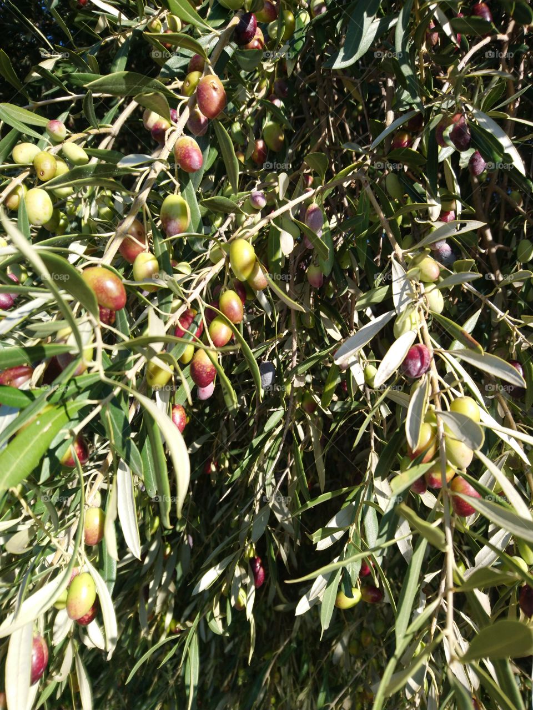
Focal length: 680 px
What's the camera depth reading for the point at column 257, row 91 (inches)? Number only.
17.6

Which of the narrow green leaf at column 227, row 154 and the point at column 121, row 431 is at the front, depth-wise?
point at column 121, row 431

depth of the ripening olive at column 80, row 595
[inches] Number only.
11.8

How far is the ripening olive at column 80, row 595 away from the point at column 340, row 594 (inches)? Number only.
6.1

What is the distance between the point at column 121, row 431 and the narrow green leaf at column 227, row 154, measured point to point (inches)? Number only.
5.8

